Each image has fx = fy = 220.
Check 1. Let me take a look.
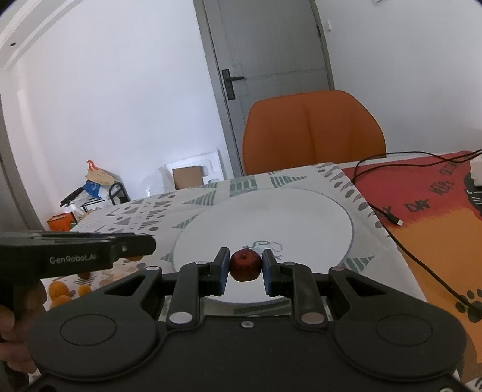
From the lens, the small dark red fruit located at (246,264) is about 0.117 meters away.
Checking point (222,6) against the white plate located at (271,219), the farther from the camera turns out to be point (222,6).
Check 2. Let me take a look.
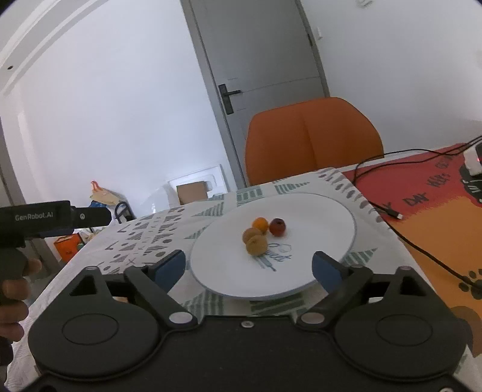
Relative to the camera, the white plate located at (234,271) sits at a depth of 0.271 meters.
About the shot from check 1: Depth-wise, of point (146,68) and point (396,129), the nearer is point (396,129).
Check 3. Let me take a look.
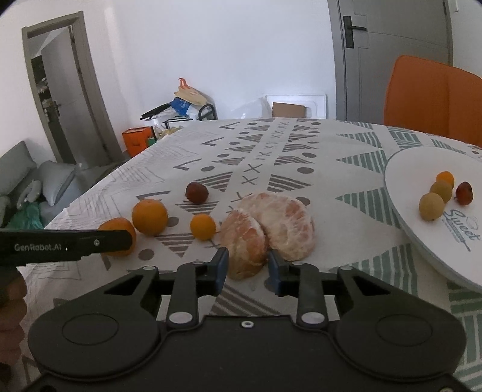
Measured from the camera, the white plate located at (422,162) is 0.199 meters away.
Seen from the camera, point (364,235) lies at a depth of 0.172 meters.
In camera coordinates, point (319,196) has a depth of 0.222 meters.
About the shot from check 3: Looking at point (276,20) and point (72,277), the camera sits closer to point (72,277).
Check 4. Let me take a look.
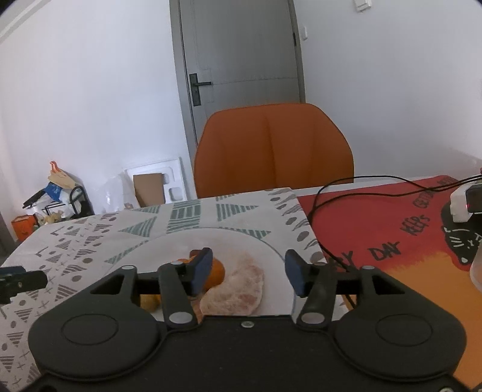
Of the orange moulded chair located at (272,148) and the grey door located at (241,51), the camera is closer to the orange moulded chair.
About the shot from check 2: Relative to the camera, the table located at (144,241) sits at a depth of 0.423 meters.
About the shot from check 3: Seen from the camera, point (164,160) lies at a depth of 0.365 meters.
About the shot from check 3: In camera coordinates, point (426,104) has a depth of 0.448 meters.
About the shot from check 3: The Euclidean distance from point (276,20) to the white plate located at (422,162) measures 1.568 meters.
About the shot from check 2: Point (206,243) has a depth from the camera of 0.306 meters.
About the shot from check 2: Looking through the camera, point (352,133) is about 0.691 meters away.
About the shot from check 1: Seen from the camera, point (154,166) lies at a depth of 1.754 meters.
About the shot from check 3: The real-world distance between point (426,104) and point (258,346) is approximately 0.718 meters.
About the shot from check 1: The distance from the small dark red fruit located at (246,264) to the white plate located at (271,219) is 0.200 meters.
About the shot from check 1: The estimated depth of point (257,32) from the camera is 1.297 meters.
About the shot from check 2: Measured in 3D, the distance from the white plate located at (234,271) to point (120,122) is 1.841 meters.
